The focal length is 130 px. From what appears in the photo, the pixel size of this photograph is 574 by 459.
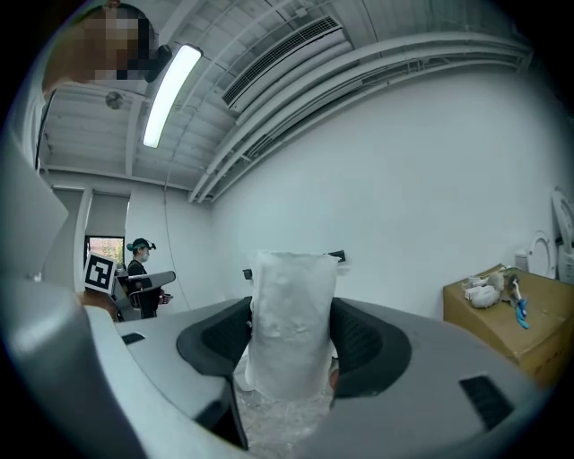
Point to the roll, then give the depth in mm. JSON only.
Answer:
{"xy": [292, 332], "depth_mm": 77}

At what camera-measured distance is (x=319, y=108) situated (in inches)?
51.08

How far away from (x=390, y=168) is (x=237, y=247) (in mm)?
2162

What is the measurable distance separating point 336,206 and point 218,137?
1892 mm

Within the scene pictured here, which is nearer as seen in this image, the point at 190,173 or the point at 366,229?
the point at 366,229

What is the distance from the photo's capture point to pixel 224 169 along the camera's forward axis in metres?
1.809

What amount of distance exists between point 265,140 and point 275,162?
0.340 meters

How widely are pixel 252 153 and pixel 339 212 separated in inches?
57.07

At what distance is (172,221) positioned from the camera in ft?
6.568

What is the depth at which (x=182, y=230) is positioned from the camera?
6.920 feet

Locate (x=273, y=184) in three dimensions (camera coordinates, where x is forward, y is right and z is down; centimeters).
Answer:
(165.8, -17.4, -56.0)

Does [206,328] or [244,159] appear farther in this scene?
[244,159]

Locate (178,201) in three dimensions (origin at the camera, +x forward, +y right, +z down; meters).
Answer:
(2.161, -2.080, -0.524)

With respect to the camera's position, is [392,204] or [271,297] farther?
[392,204]

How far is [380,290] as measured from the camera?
93.3 centimetres

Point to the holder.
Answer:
(337,254)

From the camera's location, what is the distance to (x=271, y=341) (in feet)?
0.254

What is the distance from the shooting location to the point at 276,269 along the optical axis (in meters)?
0.081

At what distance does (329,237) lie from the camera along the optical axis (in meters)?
1.222
